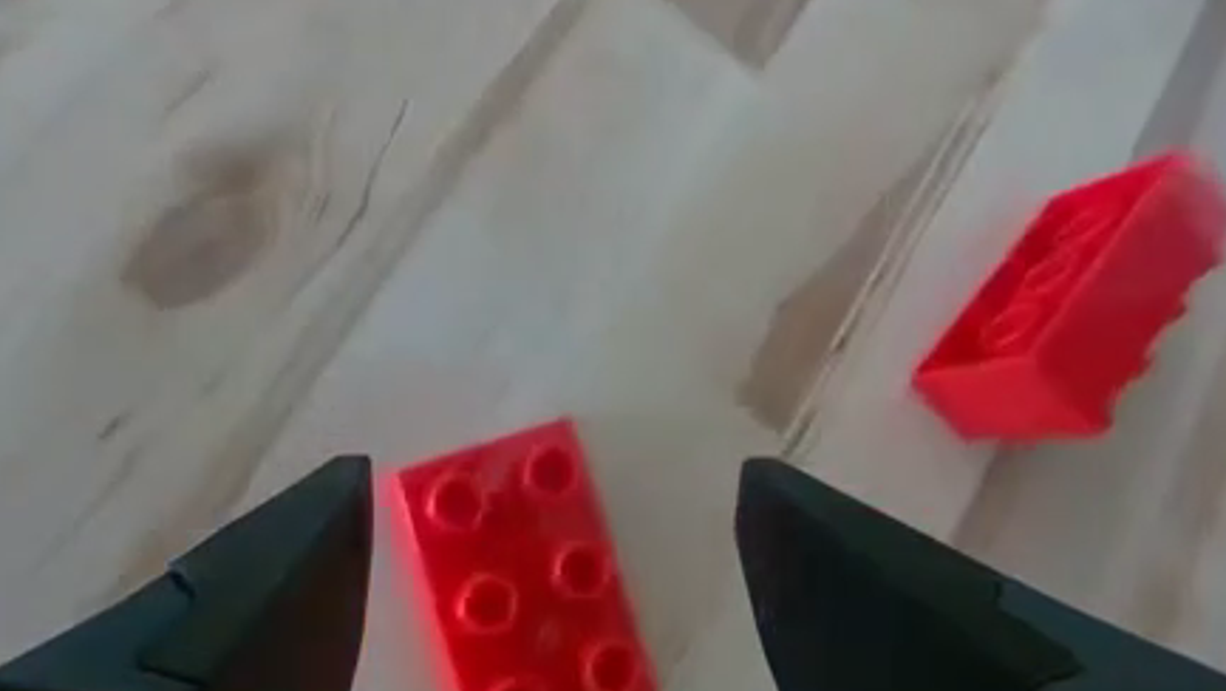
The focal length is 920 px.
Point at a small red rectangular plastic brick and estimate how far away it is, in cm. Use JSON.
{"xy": [539, 630], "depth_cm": 14.3}
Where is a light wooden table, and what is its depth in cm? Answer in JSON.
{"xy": [1, 165], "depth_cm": 15.4}
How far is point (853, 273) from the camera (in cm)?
19.4
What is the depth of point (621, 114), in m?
0.186
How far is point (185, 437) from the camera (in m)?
0.154
